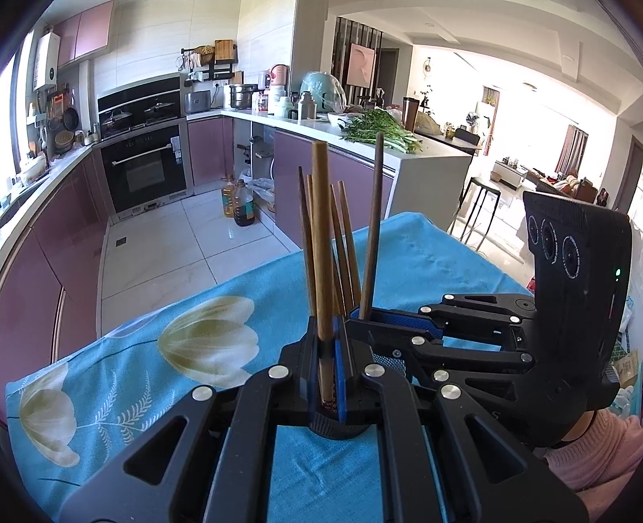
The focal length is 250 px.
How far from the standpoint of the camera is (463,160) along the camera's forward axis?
0.981m

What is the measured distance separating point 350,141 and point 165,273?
4.314ft

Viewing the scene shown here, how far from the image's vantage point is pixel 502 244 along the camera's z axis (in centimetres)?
242.2

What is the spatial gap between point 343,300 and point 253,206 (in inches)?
70.91

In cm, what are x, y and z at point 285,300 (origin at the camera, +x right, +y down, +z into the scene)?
(-5.4, 5.6, 34.0)

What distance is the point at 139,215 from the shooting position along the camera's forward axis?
1.811 metres

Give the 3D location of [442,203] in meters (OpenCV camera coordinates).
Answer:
(0.548, -0.259, 1.033)

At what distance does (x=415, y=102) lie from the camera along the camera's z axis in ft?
3.115

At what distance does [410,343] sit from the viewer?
129mm

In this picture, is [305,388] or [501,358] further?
[501,358]

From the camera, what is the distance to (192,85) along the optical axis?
181.5 centimetres

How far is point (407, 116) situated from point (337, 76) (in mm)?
2670

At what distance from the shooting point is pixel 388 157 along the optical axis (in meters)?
0.713

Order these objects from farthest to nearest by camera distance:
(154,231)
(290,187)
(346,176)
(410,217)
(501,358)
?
(154,231), (290,187), (346,176), (410,217), (501,358)

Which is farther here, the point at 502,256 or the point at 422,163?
the point at 502,256

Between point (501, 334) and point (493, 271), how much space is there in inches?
15.29

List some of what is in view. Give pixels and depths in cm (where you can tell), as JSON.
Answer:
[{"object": "dark chopstick", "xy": [372, 225]}, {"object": "round dark utensil holder", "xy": [336, 431]}, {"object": "light bamboo chopstick", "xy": [322, 258], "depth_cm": 9.9}, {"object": "built-in oven", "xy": [143, 169], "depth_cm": 164.2}]

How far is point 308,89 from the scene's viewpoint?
138.9cm
